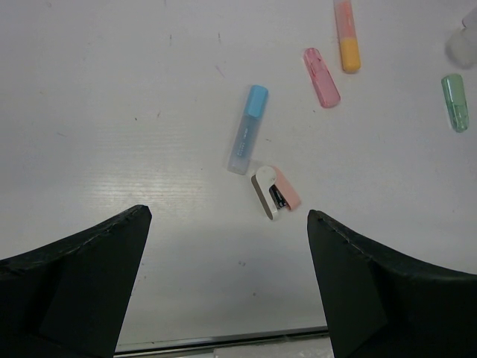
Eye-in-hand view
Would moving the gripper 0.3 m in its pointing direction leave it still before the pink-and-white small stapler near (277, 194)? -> no
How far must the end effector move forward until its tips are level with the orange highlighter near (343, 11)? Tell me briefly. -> That'd be 0.363 m.
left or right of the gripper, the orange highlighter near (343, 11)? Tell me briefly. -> The orange highlighter near (343, 11)? right.
